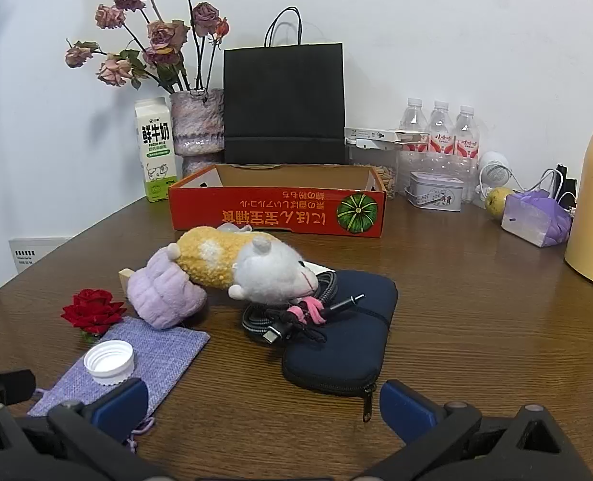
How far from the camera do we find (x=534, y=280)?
1.346 ft

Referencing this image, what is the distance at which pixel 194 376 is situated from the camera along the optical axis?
0.811 ft

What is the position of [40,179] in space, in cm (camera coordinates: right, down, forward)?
(-84.8, -24.5, 96.6)

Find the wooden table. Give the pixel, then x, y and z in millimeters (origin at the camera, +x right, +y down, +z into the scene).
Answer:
(480, 336), at (177, 83, 297)

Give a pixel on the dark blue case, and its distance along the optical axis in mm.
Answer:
(341, 331), 258 mm

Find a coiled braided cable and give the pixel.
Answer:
(289, 312)

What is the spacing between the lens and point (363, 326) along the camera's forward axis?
0.865 feet

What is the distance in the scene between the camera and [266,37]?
2.449 feet

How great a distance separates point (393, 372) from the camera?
0.257 meters

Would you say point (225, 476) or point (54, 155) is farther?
point (54, 155)

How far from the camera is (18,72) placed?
32.52 inches

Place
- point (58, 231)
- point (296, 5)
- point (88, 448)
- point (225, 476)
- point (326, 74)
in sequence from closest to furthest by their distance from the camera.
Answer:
point (88, 448) < point (225, 476) < point (326, 74) < point (296, 5) < point (58, 231)

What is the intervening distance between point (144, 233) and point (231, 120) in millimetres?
323

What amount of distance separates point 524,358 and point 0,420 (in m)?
0.354

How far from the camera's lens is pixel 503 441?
6.2 centimetres

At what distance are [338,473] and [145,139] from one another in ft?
2.396

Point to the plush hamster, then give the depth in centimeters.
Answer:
(245,264), 26.3 centimeters

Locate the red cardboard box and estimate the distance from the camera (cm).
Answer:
(279, 211), 52.5 cm

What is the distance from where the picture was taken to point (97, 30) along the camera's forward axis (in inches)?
30.51

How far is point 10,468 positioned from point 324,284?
0.882 ft

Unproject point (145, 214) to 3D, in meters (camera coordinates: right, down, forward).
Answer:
(-0.297, -0.058, 0.662)
